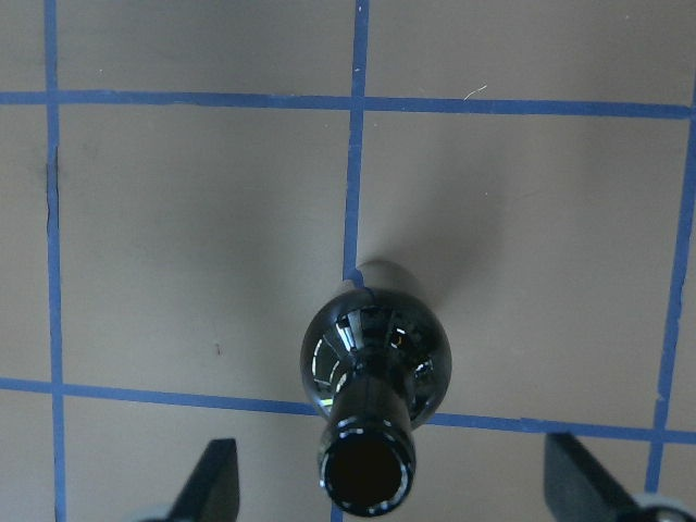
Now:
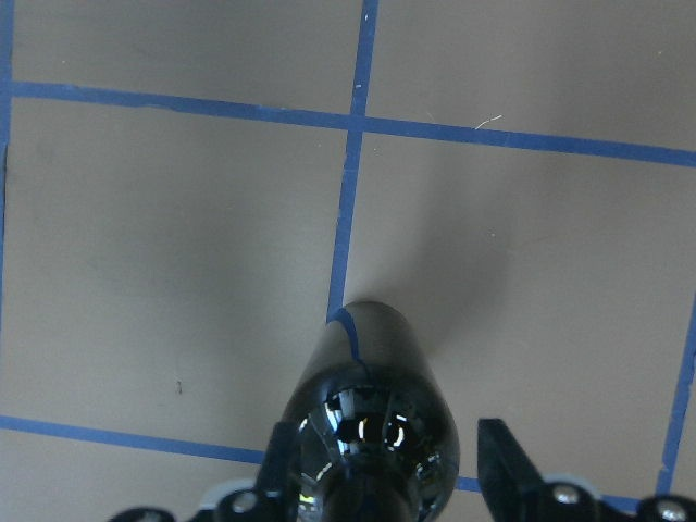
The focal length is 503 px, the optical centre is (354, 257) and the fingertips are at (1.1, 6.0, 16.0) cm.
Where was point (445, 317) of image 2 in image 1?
[448, 271]
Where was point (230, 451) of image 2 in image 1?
[265, 404]
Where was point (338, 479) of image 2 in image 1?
[347, 374]
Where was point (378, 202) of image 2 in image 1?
[382, 172]
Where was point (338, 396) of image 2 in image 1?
[347, 316]
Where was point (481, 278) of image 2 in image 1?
[478, 234]
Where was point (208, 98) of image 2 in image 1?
[226, 92]
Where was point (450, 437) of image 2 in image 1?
[442, 349]
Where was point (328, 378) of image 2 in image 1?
[338, 303]
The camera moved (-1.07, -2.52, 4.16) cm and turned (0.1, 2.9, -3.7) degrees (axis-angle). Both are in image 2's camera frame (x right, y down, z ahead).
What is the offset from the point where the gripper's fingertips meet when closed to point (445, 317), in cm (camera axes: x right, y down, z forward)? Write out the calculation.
In image 1: (448, 271)
Lens distortion: small
With the camera's turn undone = (448, 271) rotated by (-0.1, -2.9, 3.7) degrees = (421, 277)
Disparity in y = 277 - 317 = -40 px
Pixels from centre = 277 - 257 = 20 px
Depth = (focal length × move down - pixels from centre × move ahead) / disparity = (503 × (-2.52) - 20 × 4.16) / (-40) = (-1267.56 - 83.2) / (-40) = -1350.76 / (-40) = 33.8 cm
Right of the camera = (x - centre x) × depth / focal length = (445 - 354) × 33.8 / 503 = 6.1 cm
Down from the camera = (y - centre y) × depth / focal length = (317 - 257) × 33.8 / 503 = 4.0 cm
Offset = (right, down, depth) - fingertips = (6.1, 4.0, 33.8) - (1.1, 6.0, 16.0) = (5.0, -2.0, 17.8) cm
Between the fingers? no
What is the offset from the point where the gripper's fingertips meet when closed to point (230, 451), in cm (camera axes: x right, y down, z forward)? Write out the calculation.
In image 1: (265, 404)
Lens distortion: small
With the camera's turn undone = (265, 404) rotated by (-0.1, -2.9, 3.7) degrees = (229, 400)
Disparity in y = 400 - 451 = -51 px
Pixels from centre = 400 - 257 = 143 px
Depth = (focal length × move down - pixels from centre × move ahead) / disparity = (503 × (-2.52) - 143 × 4.16) / (-51) = (-1267.56 - 594.88) / (-51) = -1862.44 / (-51) = 36.5 cm
Right of the camera = (x - centre x) × depth / focal length = (230 - 354) × 36.5 / 503 = -9.0 cm
Down from the camera = (y - centre y) × depth / focal length = (451 - 257) × 36.5 / 503 = 14.1 cm
Offset = (right, down, depth) - fingertips = (-9.0, 14.1, 36.5) - (1.1, 6.0, 16.0) = (-10.1, 8.1, 20.5) cm
Between the fingers? no
